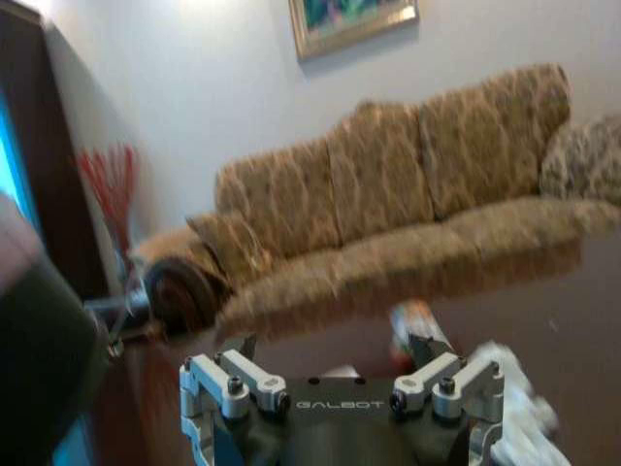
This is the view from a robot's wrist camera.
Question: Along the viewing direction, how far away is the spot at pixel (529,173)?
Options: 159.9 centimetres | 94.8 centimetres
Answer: 159.9 centimetres

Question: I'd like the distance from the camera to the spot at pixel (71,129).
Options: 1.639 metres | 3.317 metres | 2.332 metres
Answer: 2.332 metres

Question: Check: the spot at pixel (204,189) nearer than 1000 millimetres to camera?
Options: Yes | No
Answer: No

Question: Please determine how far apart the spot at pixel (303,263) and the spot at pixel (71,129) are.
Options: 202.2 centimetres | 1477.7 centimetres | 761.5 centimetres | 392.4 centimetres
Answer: 202.2 centimetres

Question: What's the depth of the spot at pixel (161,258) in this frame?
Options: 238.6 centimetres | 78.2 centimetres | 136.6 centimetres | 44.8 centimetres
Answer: 136.6 centimetres

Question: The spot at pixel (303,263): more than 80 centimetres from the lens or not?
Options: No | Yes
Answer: Yes

